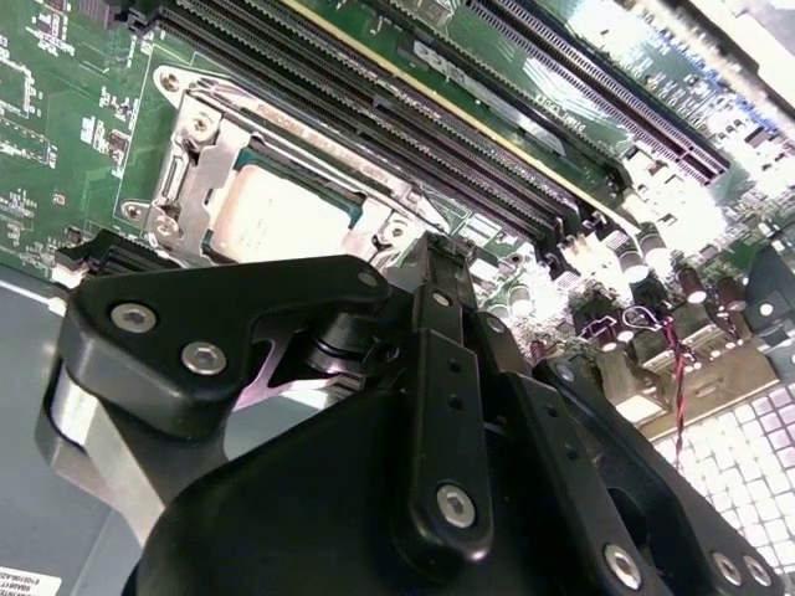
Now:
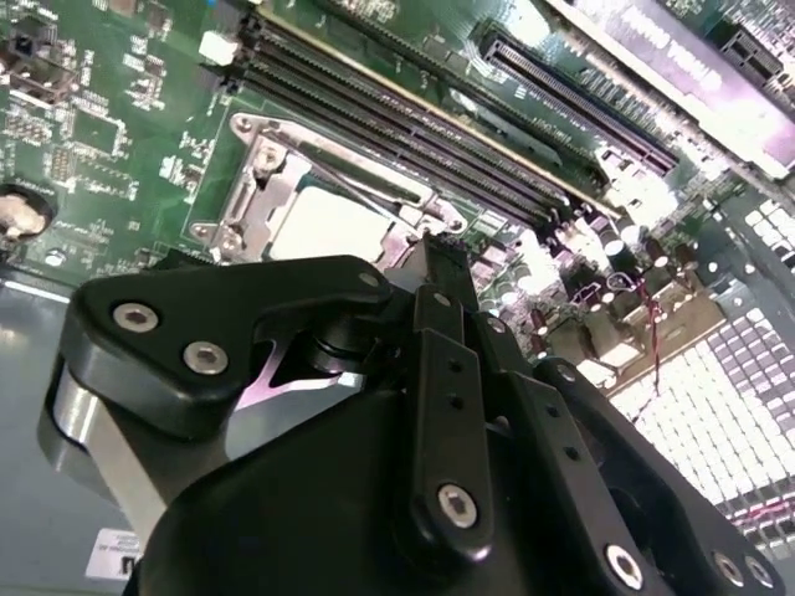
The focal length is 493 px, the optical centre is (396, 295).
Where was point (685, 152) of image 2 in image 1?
[738, 157]
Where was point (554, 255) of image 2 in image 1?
[555, 276]
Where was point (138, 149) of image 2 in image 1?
[51, 105]
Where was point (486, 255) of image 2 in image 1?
[473, 269]
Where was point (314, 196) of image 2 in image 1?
[259, 178]
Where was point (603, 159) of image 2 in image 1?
[627, 158]
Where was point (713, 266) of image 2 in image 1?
[767, 309]
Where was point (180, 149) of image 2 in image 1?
[100, 109]
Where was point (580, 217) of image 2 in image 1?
[592, 231]
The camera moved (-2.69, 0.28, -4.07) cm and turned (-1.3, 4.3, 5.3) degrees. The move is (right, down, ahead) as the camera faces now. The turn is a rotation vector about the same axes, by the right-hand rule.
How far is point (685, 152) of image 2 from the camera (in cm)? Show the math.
In image 1: (738, 157)
Lens distortion: small
Without the rotation = (738, 157) rotated by (1.3, -4.3, -5.3) degrees = (674, 123)
Parallax in y = 123 - 152 = -29 px
Pixels from centre = 123 - 295 = -172 px
Depth = (focal length * move down - pixels from centre * move ahead) / parallax = (493 * 0.28 - (-172) * (-4.07)) / (-29) = (138.04 - 700.04) / (-29) = -562 / (-29) = 19.4 cm
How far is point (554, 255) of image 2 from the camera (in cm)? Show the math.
In image 1: (555, 276)
Lens distortion: small
Without the rotation = (555, 276) rotated by (1.3, -4.3, -5.3) degrees = (512, 253)
Parallax in x = 512 - 554 = -42 px
Pixels from centre = 512 - 396 = 116 px
Depth = (focal length * move right - pixels from centre * move ahead) / parallax = (493 * (-2.69) - 116 * (-4.07)) / (-42) = (-1326.17 - (-472.12)) / (-42) = -854.05 / (-42) = 20.3 cm
